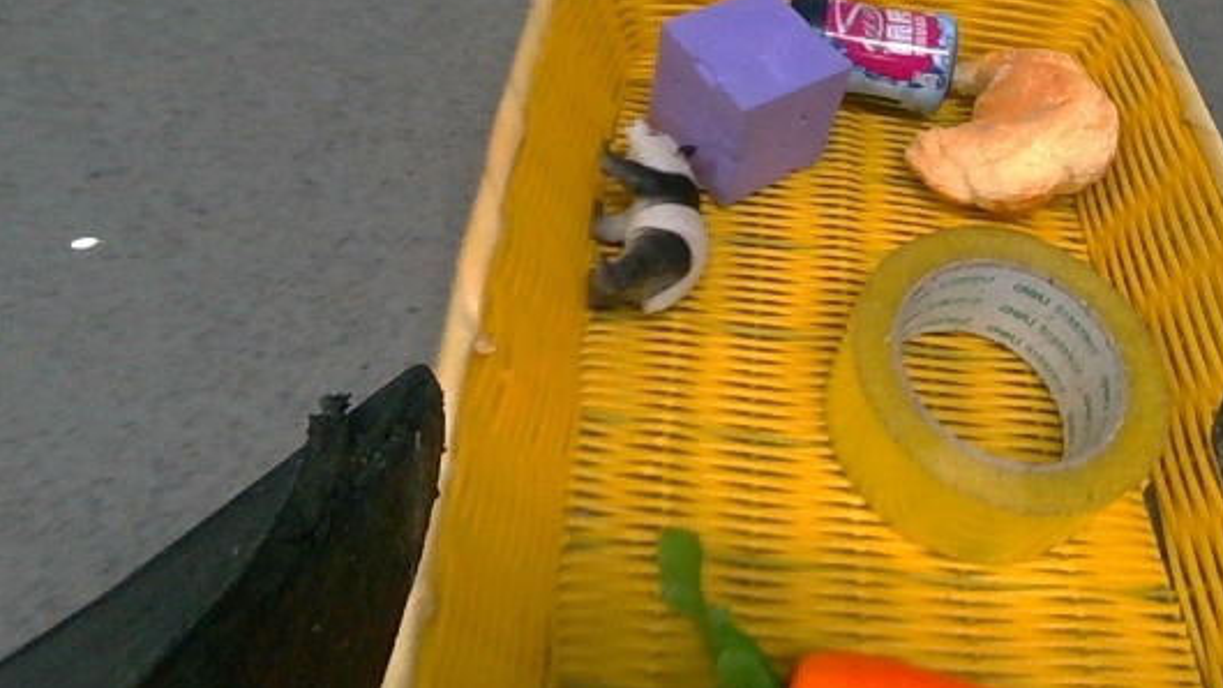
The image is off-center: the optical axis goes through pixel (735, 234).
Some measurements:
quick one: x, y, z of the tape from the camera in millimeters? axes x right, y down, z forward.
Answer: (99, 18, 344)
